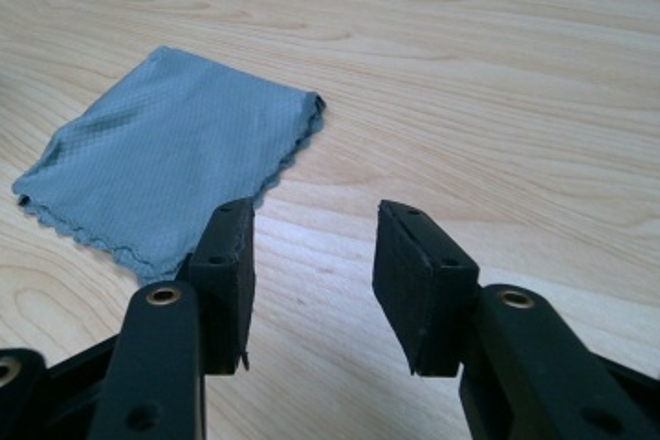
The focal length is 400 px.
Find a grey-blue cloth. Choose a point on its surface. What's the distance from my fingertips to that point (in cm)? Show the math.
Where the fingertips would meet: pixel (315, 243), depth ≈ 11.2 cm
Grey-blue cloth: pixel (182, 143), depth ≈ 21.0 cm
Forward = object depth − fingertip depth = 21.0 − 11.2 = 9.8 cm
Right of the fingertips ≈ -6.2 cm
Down from the fingertips ≈ -4.6 cm
Distance = √(forward² + right² + down²) = √(9.8² + (-6.2)² + (-4.6)²) = 12.5 cm
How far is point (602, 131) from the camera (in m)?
0.177
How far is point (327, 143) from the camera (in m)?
0.196
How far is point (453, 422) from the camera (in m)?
0.120
